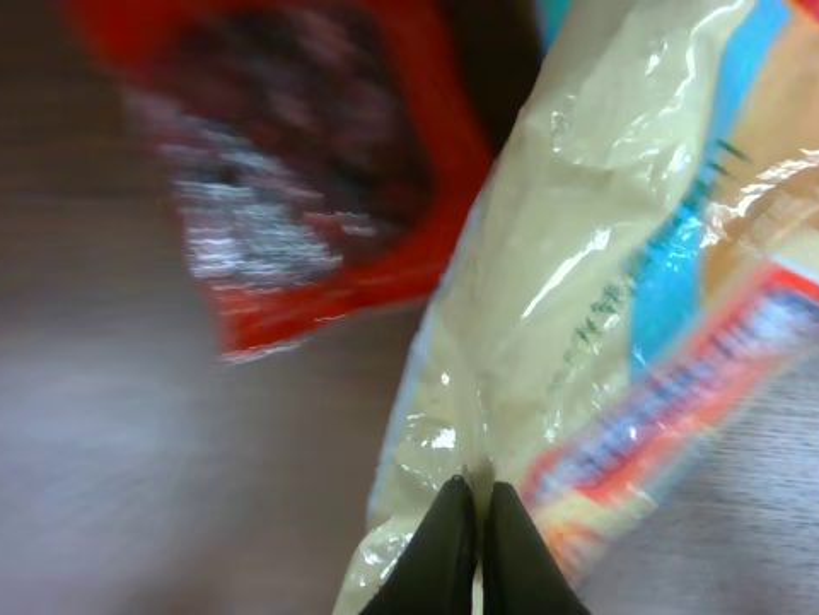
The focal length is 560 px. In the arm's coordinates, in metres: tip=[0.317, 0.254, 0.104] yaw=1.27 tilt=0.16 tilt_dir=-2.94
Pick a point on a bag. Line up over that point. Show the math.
Bag: at (695, 222)
Spot straight below the gripper: (501, 317)
Offset right in the image ~ 0.063 m
Offset up in the image ~ 0.035 m
Image right, in the arm's axes = (cos(yaw), sin(yaw)) = (cos(1.27), sin(1.27)) = (0.296, 0.955)
Image up, in the arm's axes = (-sin(yaw), cos(yaw)) = (-0.955, 0.296)
Move = offset right * image right + offset up * image up = 0.063 * (0.296, 0.955) + 0.035 * (-0.955, 0.296) = (-0.015, 0.071) m
Goal = tip + move = (0.317, 0.254) + (-0.015, 0.071) = (0.302, 0.325) m
Distance to move = sqrt((-0.015)**2 + 0.071**2) = 0.073 m
Lined up to begin with (within 0.02 m)? 0.073 >= 0.02, so no
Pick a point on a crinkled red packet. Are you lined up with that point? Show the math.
Crinkled red packet: at (304, 118)
Spot straight below the gripper: (501, 317)
Offset right in the image ~ -0.055 m
Offset up in the image ~ 0.067 m
Image right, in the arm's axes = (cos(yaw), sin(yaw)) = (cos(1.27), sin(1.27)) = (0.296, 0.955)
Image up, in the arm's axes = (-sin(yaw), cos(yaw)) = (-0.955, 0.296)
Move = offset right * image right + offset up * image up = -0.055 * (0.296, 0.955) + 0.067 * (-0.955, 0.296) = (-0.080, -0.033) m
Goal = tip + move = (0.317, 0.254) + (-0.080, -0.033) = (0.237, 0.221) m
Distance to move = sqrt((-0.080)**2 + (-0.033)**2) = 0.087 m
Lined up (within 0.02 m)? 0.087 >= 0.02, so no
